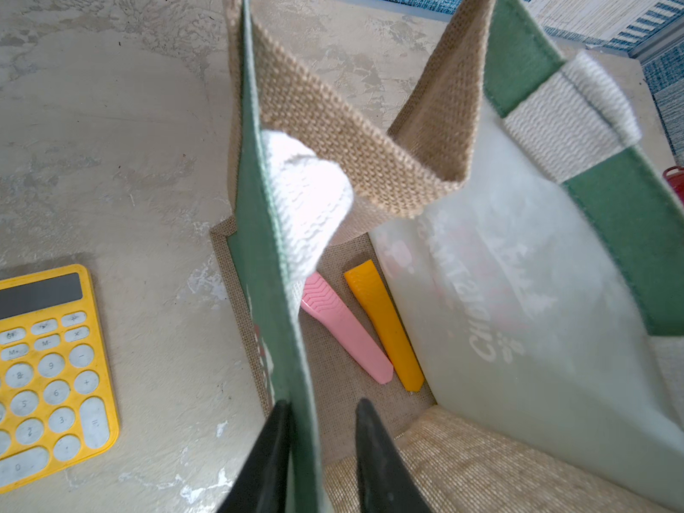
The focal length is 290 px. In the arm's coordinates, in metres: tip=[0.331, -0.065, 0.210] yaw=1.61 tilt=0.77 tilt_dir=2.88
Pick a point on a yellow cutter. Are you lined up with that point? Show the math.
Yellow cutter: at (386, 328)
Spot straight below the gripper: (269, 358)
Gap right in the image ≈ 0.122 m
Gap up in the image ≈ 0.026 m
Image right, in the arm's axes = (cos(yaw), sin(yaw)) = (cos(1.61), sin(1.61)) = (-0.039, 0.999)
Image up, in the arm's axes = (-sin(yaw), cos(yaw)) = (-0.999, -0.039)
Move = gap right × image right + gap up × image up = 0.122 × (-0.039, 0.999) + 0.026 × (-0.999, -0.039) = (-0.031, 0.121) m
Target = tip + move = (0.331, -0.065) + (-0.031, 0.121) = (0.300, 0.056) m
Length of the move = √((-0.031)² + 0.121²) = 0.125 m
Lined up (within 0.02 m)? 0.125 ≥ 0.02, so no
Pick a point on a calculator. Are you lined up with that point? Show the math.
Calculator: at (34, 377)
Spot straight below the gripper: (269, 358)
Gap right in the image ≈ -0.173 m
Gap up in the image ≈ -0.006 m
Image right, in the arm's axes = (cos(yaw), sin(yaw)) = (cos(1.61), sin(1.61)) = (-0.039, 0.999)
Image up, in the arm's axes = (-sin(yaw), cos(yaw)) = (-0.999, -0.039)
Move = gap right × image right + gap up × image up = -0.173 × (-0.039, 0.999) + (-0.006) × (-0.999, -0.039) = (0.013, -0.173) m
Target = tip + move = (0.331, -0.065) + (0.013, -0.173) = (0.344, -0.238) m
Length of the move = √(0.013² + (-0.173)²) = 0.173 m
Lined up (within 0.02 m)? 0.173 ≥ 0.02, so no
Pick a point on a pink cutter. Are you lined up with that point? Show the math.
Pink cutter: at (346, 328)
Spot straight below the gripper: (269, 358)
Gap right in the image ≈ 0.073 m
Gap up in the image ≈ 0.026 m
Image right, in the arm's axes = (cos(yaw), sin(yaw)) = (cos(1.61), sin(1.61)) = (-0.039, 0.999)
Image up, in the arm's axes = (-sin(yaw), cos(yaw)) = (-0.999, -0.039)
Move = gap right × image right + gap up × image up = 0.073 × (-0.039, 0.999) + 0.026 × (-0.999, -0.039) = (-0.029, 0.072) m
Target = tip + move = (0.331, -0.065) + (-0.029, 0.072) = (0.302, 0.007) m
Length of the move = √((-0.029)² + 0.072²) = 0.078 m
Lined up (within 0.02 m)? 0.078 ≥ 0.02, so no
